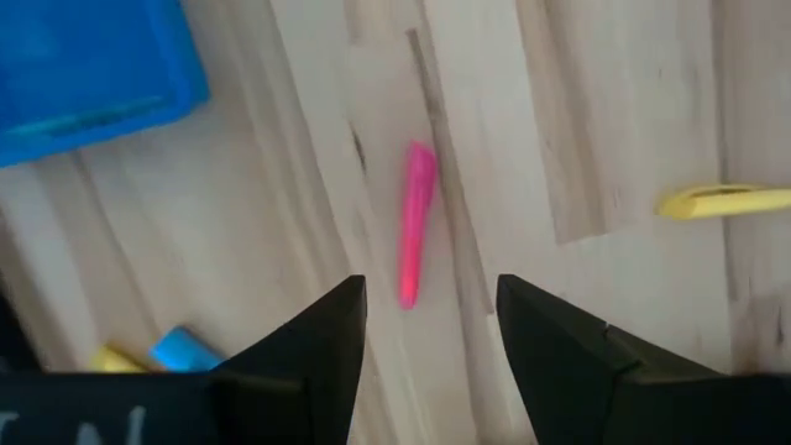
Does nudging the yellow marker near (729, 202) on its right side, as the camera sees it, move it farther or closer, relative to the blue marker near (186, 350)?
Closer
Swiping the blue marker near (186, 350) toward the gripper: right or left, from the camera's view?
Right
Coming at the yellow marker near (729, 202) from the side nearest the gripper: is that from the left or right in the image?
Left
